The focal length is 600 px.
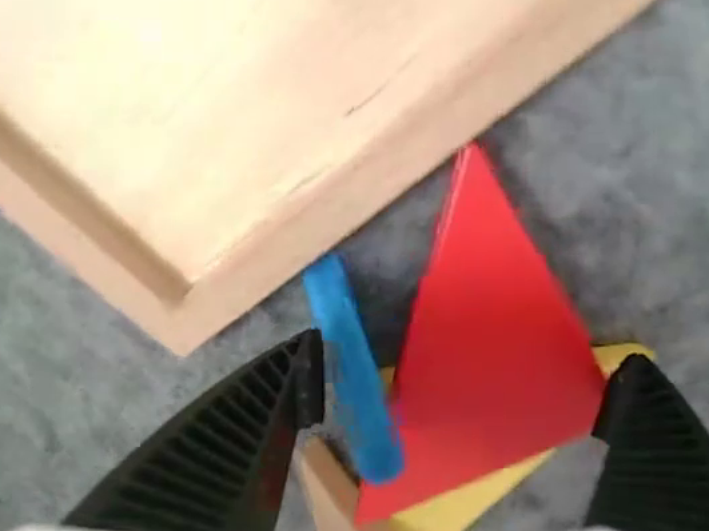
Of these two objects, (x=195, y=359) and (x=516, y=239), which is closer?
(x=516, y=239)

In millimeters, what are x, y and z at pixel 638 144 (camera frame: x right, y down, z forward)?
(55, -23, 116)

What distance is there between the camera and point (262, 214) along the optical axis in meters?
0.126

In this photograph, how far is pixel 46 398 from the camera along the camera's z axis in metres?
0.161

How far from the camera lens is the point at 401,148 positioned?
10.9cm

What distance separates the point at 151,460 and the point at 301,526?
99mm

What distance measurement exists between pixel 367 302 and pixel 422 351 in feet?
0.064

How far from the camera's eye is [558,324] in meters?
0.119

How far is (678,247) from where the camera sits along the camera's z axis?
12.5 cm

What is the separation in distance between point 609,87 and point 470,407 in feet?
0.228

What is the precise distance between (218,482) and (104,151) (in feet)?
0.237

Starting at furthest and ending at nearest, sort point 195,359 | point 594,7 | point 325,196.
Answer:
point 195,359, point 325,196, point 594,7

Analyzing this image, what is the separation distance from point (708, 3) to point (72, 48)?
11.6 centimetres

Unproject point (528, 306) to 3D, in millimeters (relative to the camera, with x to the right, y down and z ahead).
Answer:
(34, 8, 118)

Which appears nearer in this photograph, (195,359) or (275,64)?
(275,64)

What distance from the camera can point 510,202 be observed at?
0.122 m

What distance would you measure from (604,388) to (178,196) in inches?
3.76

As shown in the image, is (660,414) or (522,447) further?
(522,447)

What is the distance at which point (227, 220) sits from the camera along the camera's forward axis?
0.127 meters

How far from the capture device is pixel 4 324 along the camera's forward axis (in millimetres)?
150

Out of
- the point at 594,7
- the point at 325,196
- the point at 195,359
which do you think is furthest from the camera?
the point at 195,359

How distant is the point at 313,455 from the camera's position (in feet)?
0.513

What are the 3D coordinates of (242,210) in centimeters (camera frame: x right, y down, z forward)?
(-2.3, -1.2, 12.6)
